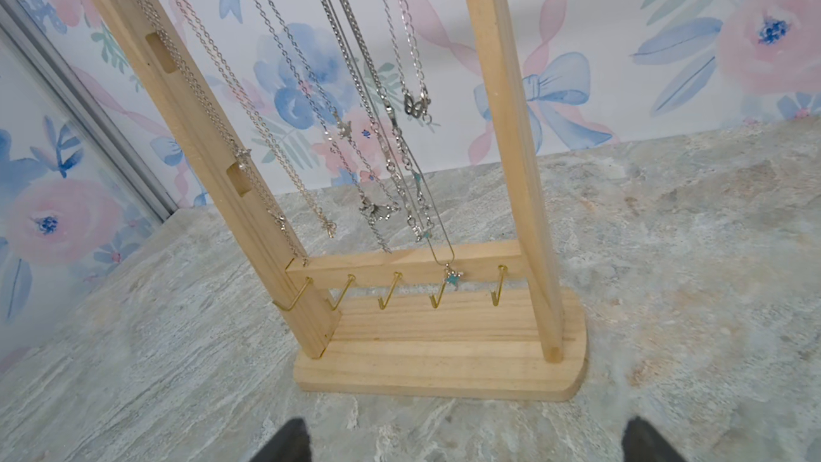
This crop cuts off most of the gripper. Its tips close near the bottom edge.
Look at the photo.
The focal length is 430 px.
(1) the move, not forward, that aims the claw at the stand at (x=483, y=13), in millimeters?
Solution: 3 mm right, 71 mm up
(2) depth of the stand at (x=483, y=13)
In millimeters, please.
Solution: 196 mm
